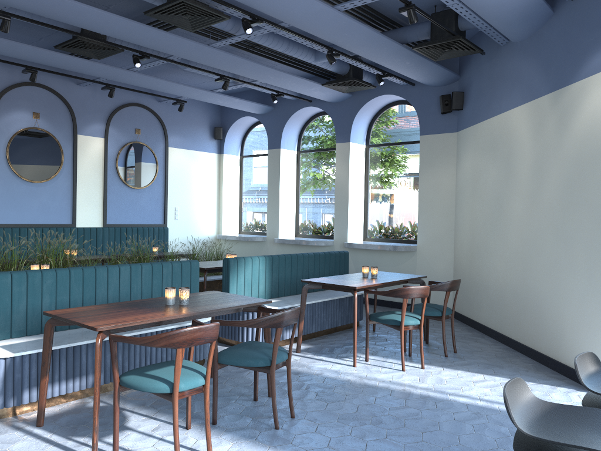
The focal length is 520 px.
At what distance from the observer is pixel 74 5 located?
513cm

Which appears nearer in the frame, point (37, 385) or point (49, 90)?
point (37, 385)

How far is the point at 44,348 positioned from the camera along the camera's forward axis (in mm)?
3394

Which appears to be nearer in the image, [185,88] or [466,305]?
[466,305]

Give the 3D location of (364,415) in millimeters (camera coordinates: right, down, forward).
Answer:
(459, 1357, 3720)

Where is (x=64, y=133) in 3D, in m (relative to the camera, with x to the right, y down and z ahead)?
(-3.82, -1.48, 8.41)

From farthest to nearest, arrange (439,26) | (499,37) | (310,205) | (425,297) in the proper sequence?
(310,205), (499,37), (439,26), (425,297)

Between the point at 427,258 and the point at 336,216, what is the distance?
184cm

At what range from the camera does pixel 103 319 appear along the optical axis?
3.18 metres

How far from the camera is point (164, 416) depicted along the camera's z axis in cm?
363

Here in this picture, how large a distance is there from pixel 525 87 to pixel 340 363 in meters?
3.54

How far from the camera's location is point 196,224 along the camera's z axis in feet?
34.4

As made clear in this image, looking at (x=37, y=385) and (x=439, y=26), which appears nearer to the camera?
(x=37, y=385)

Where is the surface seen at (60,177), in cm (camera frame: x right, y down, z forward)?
(-386, -77, 839)

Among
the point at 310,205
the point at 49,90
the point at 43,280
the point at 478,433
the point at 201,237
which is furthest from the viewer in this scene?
the point at 201,237

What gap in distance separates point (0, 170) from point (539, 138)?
7.28 meters

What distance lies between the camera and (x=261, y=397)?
13.2 ft

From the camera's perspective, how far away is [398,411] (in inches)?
150

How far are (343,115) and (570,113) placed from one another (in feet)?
14.8

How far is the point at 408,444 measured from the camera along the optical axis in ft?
10.7

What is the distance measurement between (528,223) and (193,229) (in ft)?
22.1

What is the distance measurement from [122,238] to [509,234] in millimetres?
6401

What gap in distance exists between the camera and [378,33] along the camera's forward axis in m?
5.78
